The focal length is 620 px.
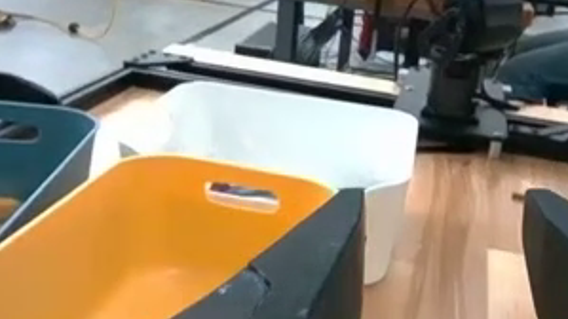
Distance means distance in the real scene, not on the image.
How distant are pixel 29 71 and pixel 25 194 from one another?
3.035 metres

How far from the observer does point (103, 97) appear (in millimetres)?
693

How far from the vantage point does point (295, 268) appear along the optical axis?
7.5 centimetres

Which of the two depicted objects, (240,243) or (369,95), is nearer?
(240,243)

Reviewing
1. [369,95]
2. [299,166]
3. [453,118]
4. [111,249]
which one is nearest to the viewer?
[111,249]

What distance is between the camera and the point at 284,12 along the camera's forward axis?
5.663 ft

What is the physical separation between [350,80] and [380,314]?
43.6cm

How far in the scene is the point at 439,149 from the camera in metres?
0.627

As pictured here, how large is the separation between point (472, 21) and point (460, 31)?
1.5cm

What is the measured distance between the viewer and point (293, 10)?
5.637 feet

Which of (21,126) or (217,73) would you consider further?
(217,73)

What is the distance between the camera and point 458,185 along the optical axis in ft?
1.826

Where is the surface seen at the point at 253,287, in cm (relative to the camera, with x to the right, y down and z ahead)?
(-0.3, 1.4, 7.1)

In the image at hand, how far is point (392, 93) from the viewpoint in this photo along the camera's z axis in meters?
0.730

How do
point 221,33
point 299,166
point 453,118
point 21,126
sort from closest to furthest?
point 21,126 < point 299,166 < point 453,118 < point 221,33

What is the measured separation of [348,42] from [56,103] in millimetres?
2152

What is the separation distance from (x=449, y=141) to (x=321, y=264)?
58.1 centimetres

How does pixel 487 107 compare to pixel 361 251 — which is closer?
pixel 361 251

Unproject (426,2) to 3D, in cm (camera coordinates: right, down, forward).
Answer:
(36.0, -39.7, 150.3)

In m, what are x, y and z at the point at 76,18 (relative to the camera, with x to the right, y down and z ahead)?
(-1.279, -0.900, 4.101)

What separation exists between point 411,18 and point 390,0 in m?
0.076

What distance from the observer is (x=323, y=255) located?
0.078m

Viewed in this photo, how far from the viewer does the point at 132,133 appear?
0.448 meters
